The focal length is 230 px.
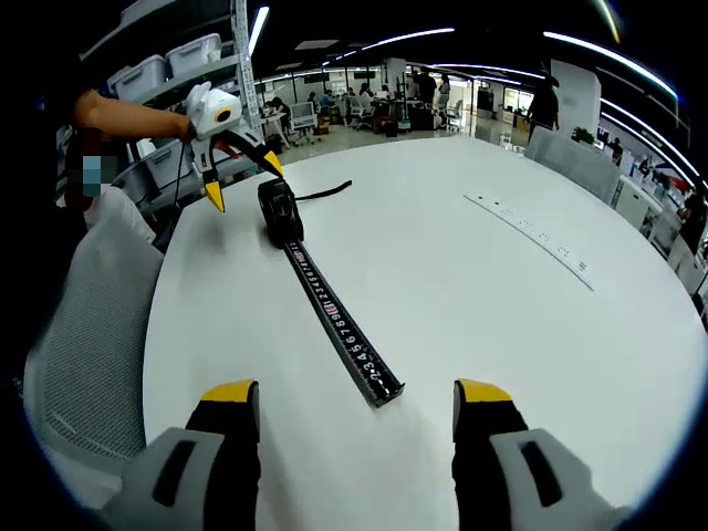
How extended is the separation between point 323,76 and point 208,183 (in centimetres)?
652.5

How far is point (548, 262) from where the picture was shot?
25.7 centimetres

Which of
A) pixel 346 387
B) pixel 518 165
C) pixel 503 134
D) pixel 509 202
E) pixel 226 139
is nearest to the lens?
pixel 346 387

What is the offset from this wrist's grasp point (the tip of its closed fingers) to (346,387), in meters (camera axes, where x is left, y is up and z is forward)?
(0.013, -0.032, 0.050)

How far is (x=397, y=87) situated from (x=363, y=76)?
152.5 cm

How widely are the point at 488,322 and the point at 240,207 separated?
1.607 feet

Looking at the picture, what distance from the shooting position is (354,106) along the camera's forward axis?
420.3cm

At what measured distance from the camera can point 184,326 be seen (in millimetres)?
226

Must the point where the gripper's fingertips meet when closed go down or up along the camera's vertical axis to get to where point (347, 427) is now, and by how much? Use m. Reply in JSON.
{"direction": "down", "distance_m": 0.056}

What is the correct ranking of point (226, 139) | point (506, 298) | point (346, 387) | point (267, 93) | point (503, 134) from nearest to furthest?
point (346, 387), point (506, 298), point (226, 139), point (503, 134), point (267, 93)

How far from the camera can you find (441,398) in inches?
6.32

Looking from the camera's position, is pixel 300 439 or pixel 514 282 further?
pixel 514 282

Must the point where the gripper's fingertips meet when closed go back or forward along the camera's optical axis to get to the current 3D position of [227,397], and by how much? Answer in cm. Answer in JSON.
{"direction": "back", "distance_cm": 5.6}

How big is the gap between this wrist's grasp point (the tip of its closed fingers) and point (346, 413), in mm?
60

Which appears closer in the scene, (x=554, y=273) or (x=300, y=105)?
(x=554, y=273)

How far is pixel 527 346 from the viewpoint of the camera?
17.9cm

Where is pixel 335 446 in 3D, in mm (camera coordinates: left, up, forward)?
(16, -129, 140)

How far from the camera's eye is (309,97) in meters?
4.54

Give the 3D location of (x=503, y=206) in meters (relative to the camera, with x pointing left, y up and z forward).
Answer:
(-0.278, 0.128, 0.370)

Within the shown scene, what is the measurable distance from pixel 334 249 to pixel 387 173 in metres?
0.29

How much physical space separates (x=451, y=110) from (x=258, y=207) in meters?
5.92

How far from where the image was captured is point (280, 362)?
0.641ft

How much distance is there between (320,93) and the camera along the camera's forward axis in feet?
15.24

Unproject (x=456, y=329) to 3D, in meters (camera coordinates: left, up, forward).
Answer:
(-0.094, -0.053, 0.206)

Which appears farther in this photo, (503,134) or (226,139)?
(503,134)

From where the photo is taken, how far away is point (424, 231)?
32.0 cm

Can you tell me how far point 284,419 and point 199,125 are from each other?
0.37 metres
